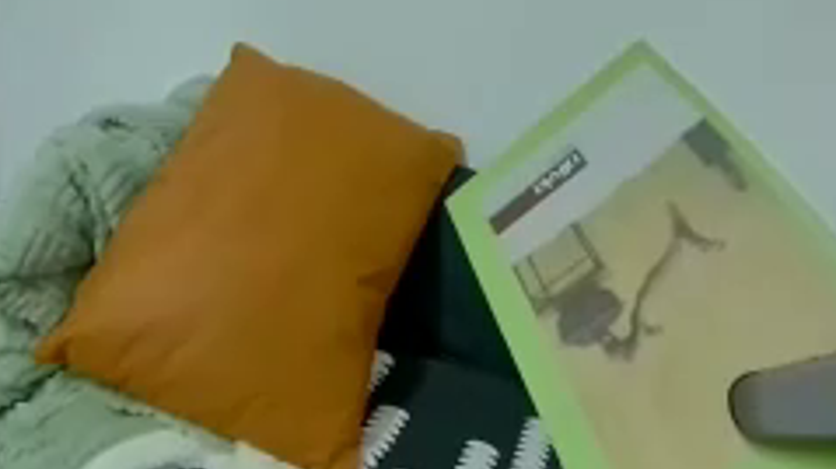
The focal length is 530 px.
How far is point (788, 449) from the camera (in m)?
0.18
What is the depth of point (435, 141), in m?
0.78
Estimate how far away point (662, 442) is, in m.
0.21
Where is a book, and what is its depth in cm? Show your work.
Position in the image: (673, 281)
Opposite edges: (550, 429), (802, 196)
Size in pixels = sqrt((802 - 550)**2 + (429 - 196)**2) = 343 px
Real size ~ 15.6 cm
Distance = focal length * real size / size in pixels = 530 * 15.6 / 343 = 24.1 cm
